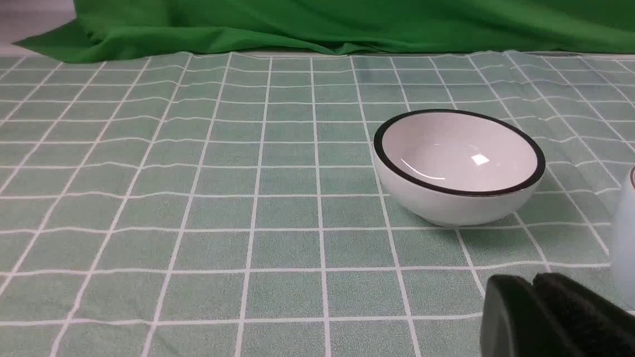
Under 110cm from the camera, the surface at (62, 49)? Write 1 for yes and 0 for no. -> 1
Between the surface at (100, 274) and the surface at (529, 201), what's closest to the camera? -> the surface at (100, 274)
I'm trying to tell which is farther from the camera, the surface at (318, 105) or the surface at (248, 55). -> the surface at (248, 55)
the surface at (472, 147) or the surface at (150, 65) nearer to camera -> the surface at (472, 147)
